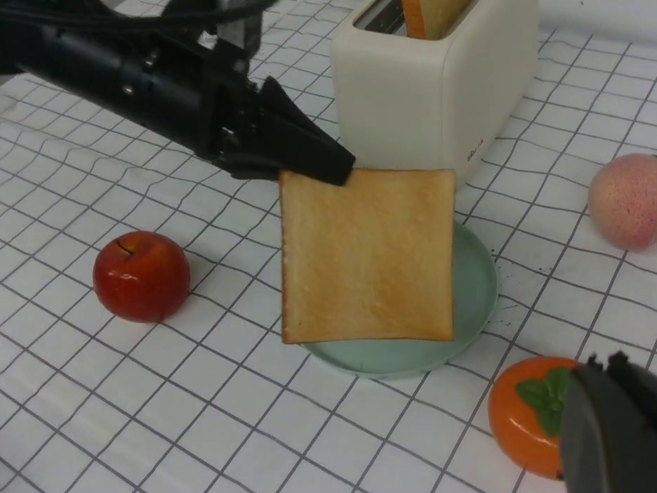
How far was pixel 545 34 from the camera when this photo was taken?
810mm

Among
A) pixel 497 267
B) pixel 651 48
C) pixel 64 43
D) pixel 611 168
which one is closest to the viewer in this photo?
pixel 64 43

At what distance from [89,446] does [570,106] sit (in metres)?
0.585

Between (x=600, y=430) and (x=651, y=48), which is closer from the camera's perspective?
(x=600, y=430)

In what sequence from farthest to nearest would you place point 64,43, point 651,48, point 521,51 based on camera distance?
point 651,48 → point 521,51 → point 64,43

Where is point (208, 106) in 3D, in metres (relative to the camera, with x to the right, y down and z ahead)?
(-0.068, -0.080, 0.367)

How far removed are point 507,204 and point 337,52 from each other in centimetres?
21.6

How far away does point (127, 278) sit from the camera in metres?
0.545

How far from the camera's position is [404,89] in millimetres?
544

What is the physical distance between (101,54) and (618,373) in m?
0.343

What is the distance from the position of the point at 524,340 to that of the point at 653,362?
9.4cm

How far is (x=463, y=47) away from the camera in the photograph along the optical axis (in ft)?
1.706

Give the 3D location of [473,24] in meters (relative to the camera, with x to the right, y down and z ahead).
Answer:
(0.121, -0.186, 0.533)

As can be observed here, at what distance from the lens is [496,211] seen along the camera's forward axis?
2.000 ft

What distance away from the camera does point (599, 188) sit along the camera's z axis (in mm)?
522

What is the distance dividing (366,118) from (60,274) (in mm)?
350

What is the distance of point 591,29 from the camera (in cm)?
79.0

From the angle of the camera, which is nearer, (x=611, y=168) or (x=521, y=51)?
(x=611, y=168)

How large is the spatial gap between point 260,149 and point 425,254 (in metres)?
0.129

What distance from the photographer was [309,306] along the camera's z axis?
0.430m

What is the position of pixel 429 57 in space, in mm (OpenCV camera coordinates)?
(82, -153, 517)

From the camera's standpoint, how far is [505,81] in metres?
0.616

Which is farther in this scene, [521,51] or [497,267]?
[521,51]
